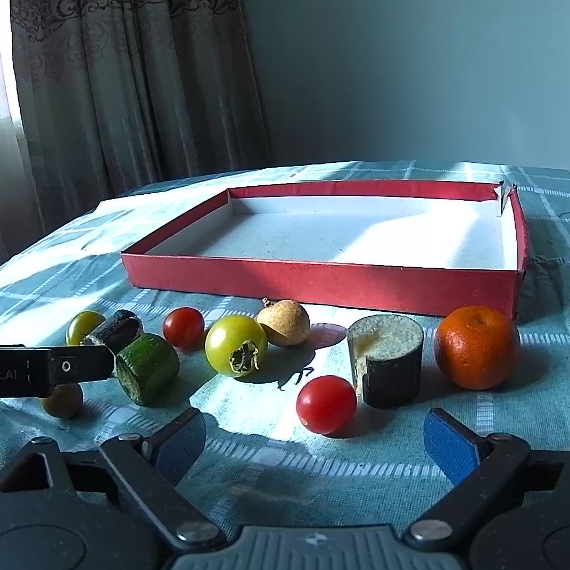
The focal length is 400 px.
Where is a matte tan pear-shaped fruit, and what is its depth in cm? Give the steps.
Pixel: (283, 322)
Opposite edges: (280, 300), (286, 347)
Apparent span = √((286 − 280)² + (347 − 300)²) = 47 px
Physical span ≈ 2.6 cm
Depth = focal length × physical span / apparent span = 400 × 2.6 / 47 = 22.1 cm
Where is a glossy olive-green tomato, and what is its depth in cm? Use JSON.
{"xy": [83, 325], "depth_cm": 24.1}
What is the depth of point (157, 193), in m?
0.686
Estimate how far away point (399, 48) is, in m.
0.939
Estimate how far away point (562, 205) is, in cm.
38.6
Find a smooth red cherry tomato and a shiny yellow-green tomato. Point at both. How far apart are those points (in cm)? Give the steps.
Smooth red cherry tomato: pixel (182, 327), depth ≈ 24.0 cm
Shiny yellow-green tomato: pixel (236, 345), depth ≈ 20.2 cm
Gap across the image ≈ 4.3 cm
Depth gap = 24.0 − 20.2 = 3.8 cm
Total distance = √(gap across the image² + depth gap²) = √(4.3² + 3.8²) = 5.7 cm
